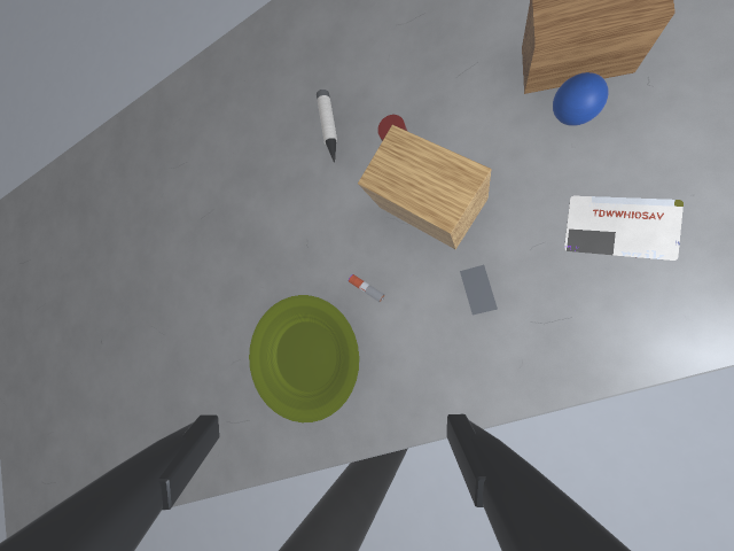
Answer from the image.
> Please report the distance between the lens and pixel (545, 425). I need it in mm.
1063 millimetres
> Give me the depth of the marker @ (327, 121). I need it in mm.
385 millimetres
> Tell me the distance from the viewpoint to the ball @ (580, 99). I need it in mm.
277 millimetres
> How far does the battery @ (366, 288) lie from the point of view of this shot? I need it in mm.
353 millimetres
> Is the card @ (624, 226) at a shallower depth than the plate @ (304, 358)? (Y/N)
Y
